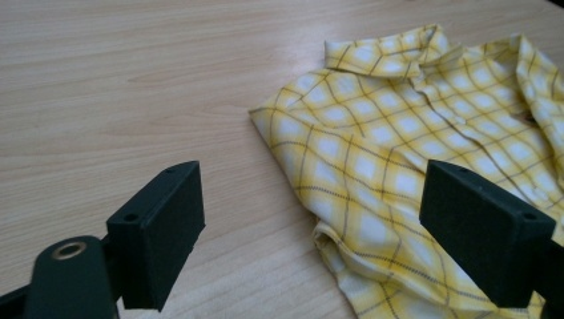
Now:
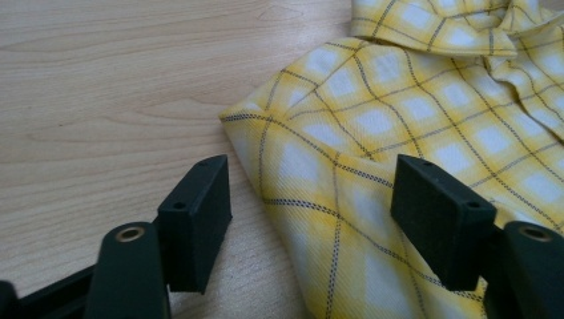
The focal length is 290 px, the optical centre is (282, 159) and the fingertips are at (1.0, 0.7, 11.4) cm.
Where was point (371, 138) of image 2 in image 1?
[332, 122]
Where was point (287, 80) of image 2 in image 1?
[285, 93]
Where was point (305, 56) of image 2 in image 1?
[295, 80]
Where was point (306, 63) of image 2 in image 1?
[296, 83]
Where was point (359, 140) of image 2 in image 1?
[324, 122]
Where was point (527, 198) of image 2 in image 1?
[423, 154]
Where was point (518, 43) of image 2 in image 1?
[433, 68]
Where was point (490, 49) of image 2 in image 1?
[405, 73]
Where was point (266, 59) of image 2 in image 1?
[273, 82]
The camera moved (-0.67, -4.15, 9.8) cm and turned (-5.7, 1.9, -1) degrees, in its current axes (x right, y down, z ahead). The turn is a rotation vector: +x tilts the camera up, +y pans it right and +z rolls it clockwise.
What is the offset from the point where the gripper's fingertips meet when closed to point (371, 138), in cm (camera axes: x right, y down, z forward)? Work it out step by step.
In image 1: (332, 122)
Lens distortion: small
Without the rotation = (332, 122) rotated by (5.7, -1.9, 1) degrees = (324, 93)
Parallax in x = 324 - 371 = -47 px
Pixels from centre = 324 - 282 = 42 px
Depth = (focal length * move right - pixels from centre * move ahead) / parallax = (290 * (-0.67) - 42 * 9.8) / (-47) = (-194.3 - 411.6) / (-47) = -605.9 / (-47) = 12.9 cm
Right of the camera = (x - centre x) * depth / focal length = (371 - 282) * 12.9 / 290 = 4.0 cm
Down from the camera = (y - centre y) * depth / focal length = (138 - 159) * 12.9 / 290 = -0.9 cm
From the fingertips = (right, down, depth) - fingertips = (4.0, -0.9, 12.9) - (1.0, 0.7, 11.4) = (3.0, -1.6, 1.5) cm
If I closed now, would that point be between the fingertips? no
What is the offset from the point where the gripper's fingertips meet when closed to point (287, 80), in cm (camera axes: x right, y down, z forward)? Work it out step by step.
In image 1: (285, 93)
Lens distortion: small
Without the rotation = (285, 93) rotated by (5.7, -1.9, 1) degrees = (277, 62)
Parallax in y = 62 - 80 = -18 px
Pixels from centre = 62 - 159 = -97 px
Depth = (focal length * move down - pixels from centre * move ahead) / parallax = (290 * (-4.15) - (-97) * 9.8) / (-18) = (-1203.5 - (-950.6)) / (-18) = -252.9 / (-18) = 14.1 cm
Right of the camera = (x - centre x) * depth / focal length = (287 - 282) * 14.1 / 290 = 0.2 cm
Down from the camera = (y - centre y) * depth / focal length = (80 - 159) * 14.1 / 290 = -3.8 cm
From the fingertips = (right, down, depth) - fingertips = (0.2, -3.8, 14.1) - (1.0, 0.7, 11.4) = (-0.8, -4.5, 2.7) cm
If I closed now, would that point be between the fingertips? no
